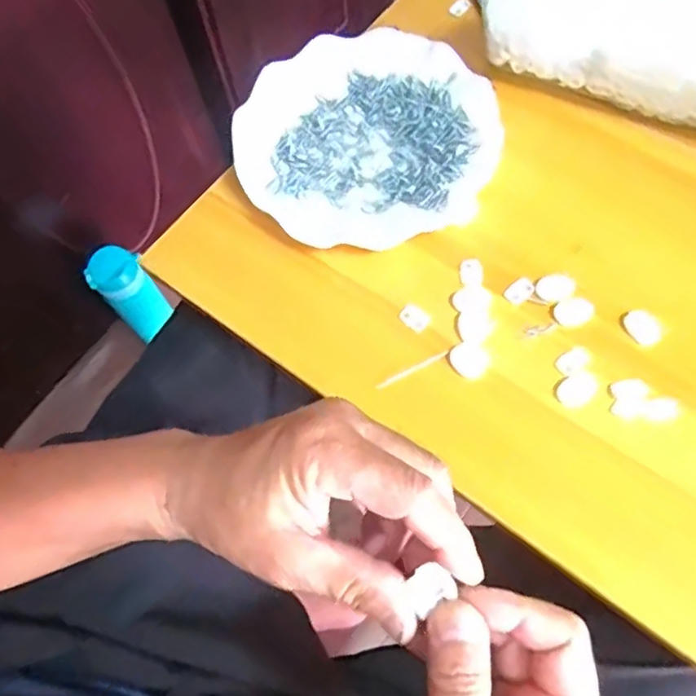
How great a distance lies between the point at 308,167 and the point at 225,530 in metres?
0.279

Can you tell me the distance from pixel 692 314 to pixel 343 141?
0.864ft

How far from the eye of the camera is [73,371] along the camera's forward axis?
94.2 centimetres

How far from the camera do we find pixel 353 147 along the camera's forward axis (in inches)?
18.15

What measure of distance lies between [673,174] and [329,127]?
0.803 feet

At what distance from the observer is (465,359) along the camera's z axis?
393mm

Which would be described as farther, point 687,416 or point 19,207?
point 19,207

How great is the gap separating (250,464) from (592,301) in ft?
0.833

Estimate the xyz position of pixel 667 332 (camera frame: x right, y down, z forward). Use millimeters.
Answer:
(199, -9, 393)

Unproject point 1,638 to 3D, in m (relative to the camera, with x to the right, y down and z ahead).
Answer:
(-0.201, 0.168, 0.366)

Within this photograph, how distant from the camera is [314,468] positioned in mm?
251

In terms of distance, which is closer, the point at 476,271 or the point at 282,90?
the point at 476,271

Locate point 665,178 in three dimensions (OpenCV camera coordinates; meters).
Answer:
(0.220, -0.118, 0.437)

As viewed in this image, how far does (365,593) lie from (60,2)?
66.7cm

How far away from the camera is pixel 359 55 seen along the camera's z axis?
482 millimetres

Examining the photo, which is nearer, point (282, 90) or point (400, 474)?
point (400, 474)

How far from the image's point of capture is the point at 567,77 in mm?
455

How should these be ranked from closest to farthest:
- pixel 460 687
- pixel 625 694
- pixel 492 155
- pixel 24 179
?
pixel 460 687
pixel 625 694
pixel 492 155
pixel 24 179

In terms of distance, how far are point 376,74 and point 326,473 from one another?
34.8 cm

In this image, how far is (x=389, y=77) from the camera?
0.478 metres

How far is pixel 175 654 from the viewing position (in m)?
0.384

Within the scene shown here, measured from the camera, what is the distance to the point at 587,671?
0.244 metres

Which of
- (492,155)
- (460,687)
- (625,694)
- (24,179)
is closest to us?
(460,687)
